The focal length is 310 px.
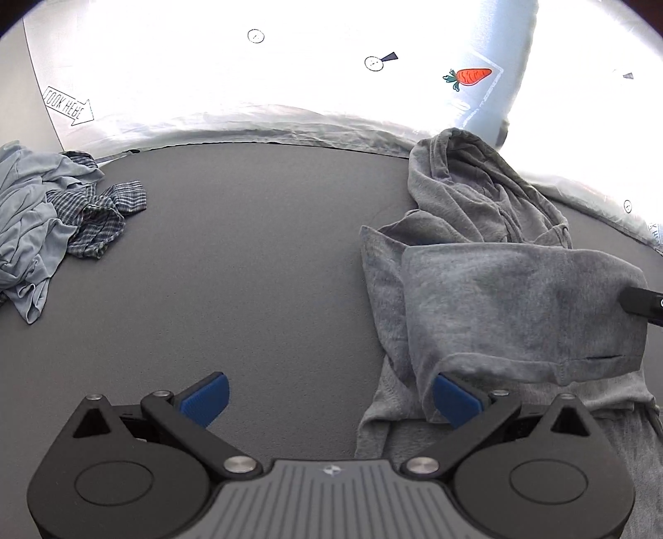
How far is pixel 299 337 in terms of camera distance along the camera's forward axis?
0.812 ft

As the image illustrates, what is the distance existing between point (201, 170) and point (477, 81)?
440mm

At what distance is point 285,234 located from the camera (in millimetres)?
323

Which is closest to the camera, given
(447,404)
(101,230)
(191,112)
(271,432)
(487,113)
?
(447,404)

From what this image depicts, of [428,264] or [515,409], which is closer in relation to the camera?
[515,409]

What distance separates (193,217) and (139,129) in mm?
339

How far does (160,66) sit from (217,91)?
129 mm

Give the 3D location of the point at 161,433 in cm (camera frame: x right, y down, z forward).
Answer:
(-4.9, 3.8, 7.5)

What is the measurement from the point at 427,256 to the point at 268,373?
0.14 m

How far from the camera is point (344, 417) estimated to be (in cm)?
20.8

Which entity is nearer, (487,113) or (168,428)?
(168,428)

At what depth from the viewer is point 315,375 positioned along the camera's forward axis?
228 mm

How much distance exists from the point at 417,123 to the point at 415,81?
8.0 centimetres

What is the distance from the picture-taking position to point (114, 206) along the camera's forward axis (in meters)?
0.32

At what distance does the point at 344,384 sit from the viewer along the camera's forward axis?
0.736 feet

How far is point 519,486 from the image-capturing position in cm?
4.6

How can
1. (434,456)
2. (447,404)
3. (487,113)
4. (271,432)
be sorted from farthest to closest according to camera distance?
(487,113) → (271,432) → (447,404) → (434,456)

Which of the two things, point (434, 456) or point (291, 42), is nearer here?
point (434, 456)

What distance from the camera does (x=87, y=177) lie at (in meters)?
0.39

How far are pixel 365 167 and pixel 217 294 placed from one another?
0.29 metres

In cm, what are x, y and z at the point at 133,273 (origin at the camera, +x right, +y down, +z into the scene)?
(-21.2, -3.1, 28.3)

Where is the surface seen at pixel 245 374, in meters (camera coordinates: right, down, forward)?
(-0.065, 0.055, 0.225)

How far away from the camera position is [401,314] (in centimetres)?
24.1
